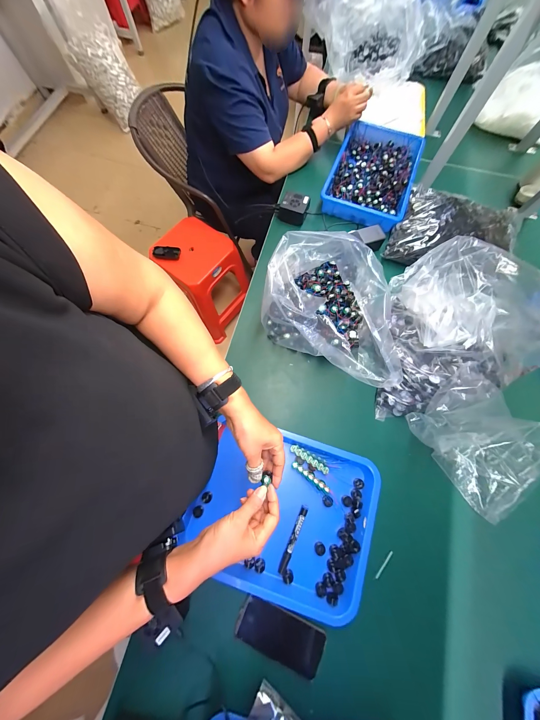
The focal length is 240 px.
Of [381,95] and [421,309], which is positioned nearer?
[421,309]

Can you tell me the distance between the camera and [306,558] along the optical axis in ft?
1.606

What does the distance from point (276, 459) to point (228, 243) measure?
969mm

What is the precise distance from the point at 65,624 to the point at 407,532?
57.9cm

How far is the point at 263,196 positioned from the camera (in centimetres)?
89.0

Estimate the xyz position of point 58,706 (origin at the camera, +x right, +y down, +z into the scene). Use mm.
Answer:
(-806, 1324, 902)

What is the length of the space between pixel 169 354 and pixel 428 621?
0.640 m

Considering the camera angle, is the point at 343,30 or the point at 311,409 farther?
the point at 343,30

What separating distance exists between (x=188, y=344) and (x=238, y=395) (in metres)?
0.099

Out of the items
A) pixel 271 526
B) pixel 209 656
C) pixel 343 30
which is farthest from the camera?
pixel 343 30

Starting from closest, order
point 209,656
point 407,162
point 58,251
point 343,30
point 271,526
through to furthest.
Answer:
point 58,251, point 271,526, point 209,656, point 407,162, point 343,30

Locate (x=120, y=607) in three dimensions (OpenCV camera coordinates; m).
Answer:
(-0.170, 0.281, 0.268)

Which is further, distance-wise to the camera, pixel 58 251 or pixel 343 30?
pixel 343 30

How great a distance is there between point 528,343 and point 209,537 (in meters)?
0.733

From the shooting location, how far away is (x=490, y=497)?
51.1 centimetres

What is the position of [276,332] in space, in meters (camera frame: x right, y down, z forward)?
(0.015, -0.068, 0.584)

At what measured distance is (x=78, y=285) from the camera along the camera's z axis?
19.9 centimetres

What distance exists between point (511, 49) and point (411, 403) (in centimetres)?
77.5

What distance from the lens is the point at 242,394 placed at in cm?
34.8

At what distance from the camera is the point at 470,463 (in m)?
0.537

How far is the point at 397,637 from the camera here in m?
0.422

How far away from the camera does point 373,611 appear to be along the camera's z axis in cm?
45.6

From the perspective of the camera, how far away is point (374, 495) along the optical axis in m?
0.503
